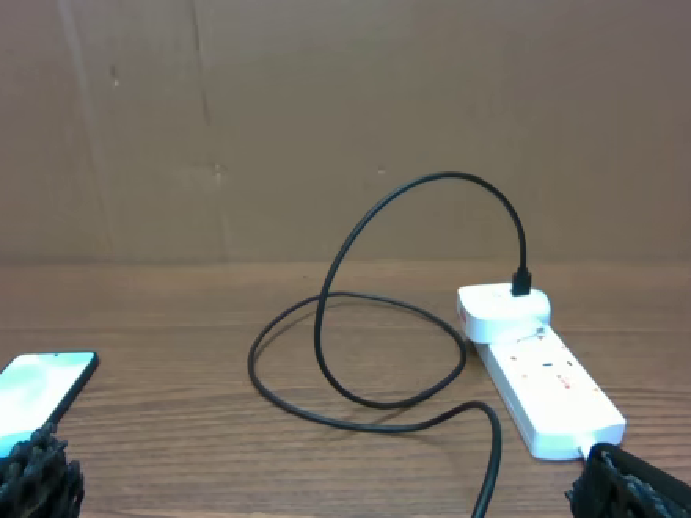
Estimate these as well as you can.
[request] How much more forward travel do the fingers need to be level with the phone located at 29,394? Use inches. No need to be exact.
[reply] Around 10 in.
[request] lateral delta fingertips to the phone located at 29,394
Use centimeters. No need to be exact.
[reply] Left by 25 cm.
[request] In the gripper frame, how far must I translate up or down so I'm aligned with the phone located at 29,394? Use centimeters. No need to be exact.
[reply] Down by 18 cm.
